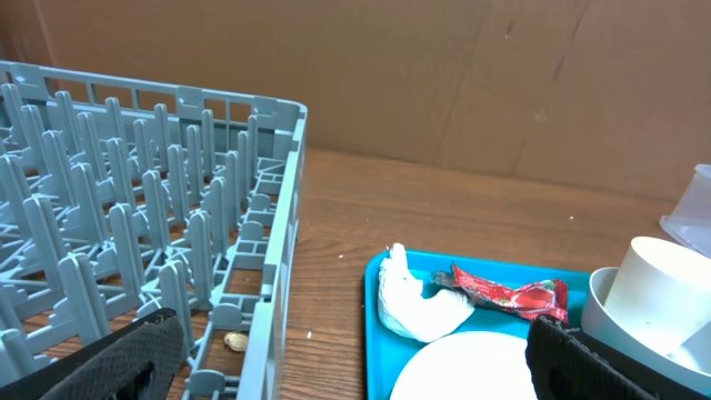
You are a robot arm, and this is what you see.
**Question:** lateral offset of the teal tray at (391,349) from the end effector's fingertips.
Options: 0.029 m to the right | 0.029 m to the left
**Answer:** 0.029 m to the right

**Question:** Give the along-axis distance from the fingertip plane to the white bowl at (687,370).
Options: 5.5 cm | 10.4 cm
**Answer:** 10.4 cm

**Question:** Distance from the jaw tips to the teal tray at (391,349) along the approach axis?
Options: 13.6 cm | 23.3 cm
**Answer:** 13.6 cm

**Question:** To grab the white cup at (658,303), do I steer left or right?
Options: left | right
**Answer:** right

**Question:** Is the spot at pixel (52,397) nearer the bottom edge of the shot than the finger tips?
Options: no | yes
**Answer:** yes

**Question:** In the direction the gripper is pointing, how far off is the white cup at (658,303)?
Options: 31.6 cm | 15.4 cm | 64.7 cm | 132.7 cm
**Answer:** 15.4 cm

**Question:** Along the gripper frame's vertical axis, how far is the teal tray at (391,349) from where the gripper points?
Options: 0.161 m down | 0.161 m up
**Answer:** 0.161 m down

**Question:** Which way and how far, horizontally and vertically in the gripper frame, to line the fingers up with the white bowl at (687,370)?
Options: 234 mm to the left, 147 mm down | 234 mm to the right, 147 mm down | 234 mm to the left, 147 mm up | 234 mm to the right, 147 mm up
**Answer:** 234 mm to the right, 147 mm down

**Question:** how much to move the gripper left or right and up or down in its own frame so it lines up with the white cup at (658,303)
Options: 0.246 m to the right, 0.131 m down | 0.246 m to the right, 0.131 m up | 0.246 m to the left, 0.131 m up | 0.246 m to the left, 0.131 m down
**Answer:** 0.246 m to the right, 0.131 m down

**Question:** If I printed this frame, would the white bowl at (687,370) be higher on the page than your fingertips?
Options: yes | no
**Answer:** no

